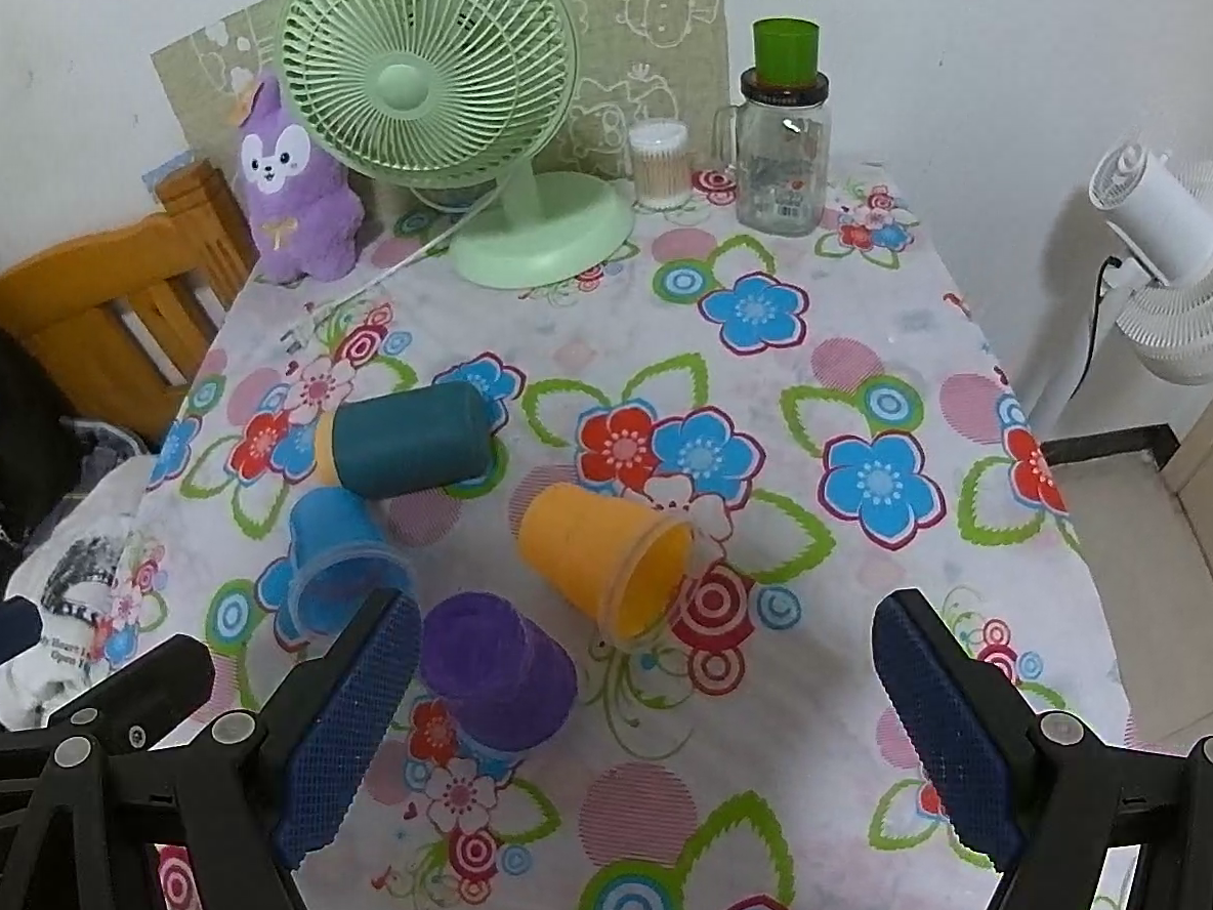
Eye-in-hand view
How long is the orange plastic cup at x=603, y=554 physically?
Estimated 0.096 m.
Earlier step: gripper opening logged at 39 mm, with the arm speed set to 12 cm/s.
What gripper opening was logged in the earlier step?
The gripper opening was logged at 39 mm.
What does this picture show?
A gripper reaches over a table with a flowery cloth, where colourful plastic cups lie in front of a fan, a purple plush toy and a glass jar.
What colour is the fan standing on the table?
The fan on the table is light green.
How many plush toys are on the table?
Just one.
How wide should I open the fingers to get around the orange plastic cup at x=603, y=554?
I'd estimate 0.061 m.
